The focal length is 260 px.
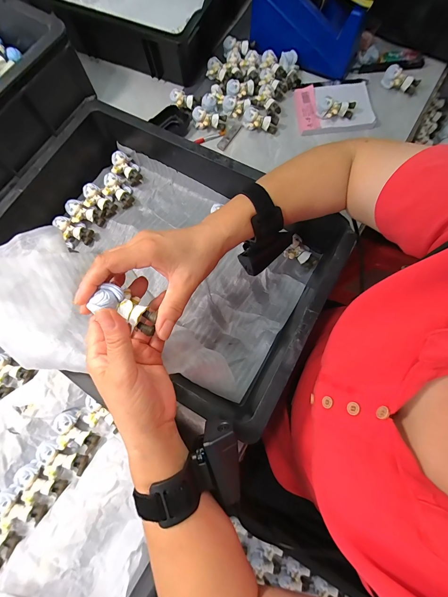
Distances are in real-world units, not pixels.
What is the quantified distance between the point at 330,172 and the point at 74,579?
0.539m

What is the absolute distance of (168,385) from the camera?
0.812 ft

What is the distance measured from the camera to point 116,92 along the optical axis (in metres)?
0.517

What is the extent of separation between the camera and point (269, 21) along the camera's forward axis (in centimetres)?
44.4

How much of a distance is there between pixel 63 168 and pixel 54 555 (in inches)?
21.17

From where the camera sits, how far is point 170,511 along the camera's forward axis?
20.4 centimetres

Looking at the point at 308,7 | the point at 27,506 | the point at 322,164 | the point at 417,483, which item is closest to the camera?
the point at 417,483

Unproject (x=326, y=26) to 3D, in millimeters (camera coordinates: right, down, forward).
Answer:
(156, -415, 401)

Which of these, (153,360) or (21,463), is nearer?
(153,360)

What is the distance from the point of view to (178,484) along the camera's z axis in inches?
8.10

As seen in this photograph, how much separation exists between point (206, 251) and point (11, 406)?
32.4cm

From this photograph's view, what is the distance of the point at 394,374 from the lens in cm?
22.0

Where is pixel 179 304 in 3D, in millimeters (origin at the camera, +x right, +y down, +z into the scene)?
(-40, 5, 236)

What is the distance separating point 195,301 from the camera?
1.320 ft

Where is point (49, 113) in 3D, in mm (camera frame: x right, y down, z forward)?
(-296, -314, 444)

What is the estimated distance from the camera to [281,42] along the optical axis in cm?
46.6

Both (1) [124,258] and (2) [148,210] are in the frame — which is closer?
(1) [124,258]

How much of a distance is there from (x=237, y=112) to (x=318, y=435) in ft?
1.675

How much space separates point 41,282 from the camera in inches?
12.02

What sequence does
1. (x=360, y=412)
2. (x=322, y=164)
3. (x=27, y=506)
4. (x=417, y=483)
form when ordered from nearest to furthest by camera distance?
(x=417, y=483), (x=360, y=412), (x=322, y=164), (x=27, y=506)

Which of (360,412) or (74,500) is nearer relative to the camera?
(360,412)

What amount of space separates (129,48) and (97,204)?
29.4cm

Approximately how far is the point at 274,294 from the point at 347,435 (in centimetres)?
21.6
